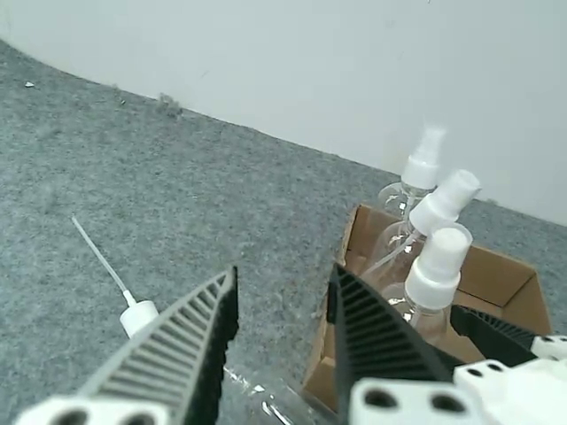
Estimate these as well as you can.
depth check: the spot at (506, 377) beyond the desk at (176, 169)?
no

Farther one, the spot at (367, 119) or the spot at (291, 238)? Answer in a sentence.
The spot at (367, 119), it's more distant.

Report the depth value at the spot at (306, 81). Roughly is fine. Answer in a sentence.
The camera is 43 centimeters from the spot at (306, 81).

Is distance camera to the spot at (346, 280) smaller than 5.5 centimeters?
no

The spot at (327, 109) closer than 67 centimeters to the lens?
yes

